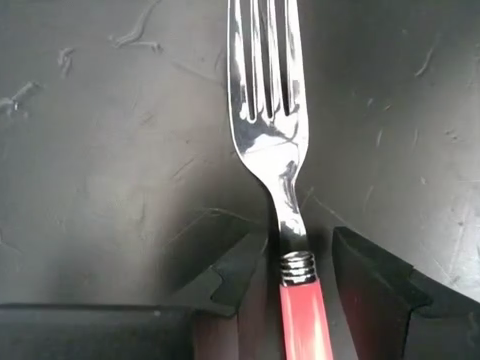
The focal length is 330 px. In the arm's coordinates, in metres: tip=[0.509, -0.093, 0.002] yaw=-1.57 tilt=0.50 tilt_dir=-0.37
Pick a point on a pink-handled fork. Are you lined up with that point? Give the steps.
Pink-handled fork: pixel (281, 171)
Going straight down, the gripper lands at: (298, 239)
Error right in the picture ≈ -0.007 m
Error up in the picture ≈ 0.022 m
Picture right, in the arm's axes = (cos(yaw), sin(yaw)) = (cos(-1.57), sin(-1.57)) = (0.001, -1.000)
Picture up, in the arm's axes = (-sin(yaw), cos(yaw)) = (1.000, 0.001)
Move = error right * picture right + error up * picture up = -0.007 * (0.001, -1.000) + 0.022 * (1.000, 0.001) = (0.022, 0.007) m
Target = tip + move = (0.509, -0.093) + (0.022, 0.007) = (0.531, -0.086) m
Distance to move = sqrt(0.022^2 + 0.007^2) = 0.023 m
Lined up (within 0.02 m)? 0.023 >= 0.02, so no
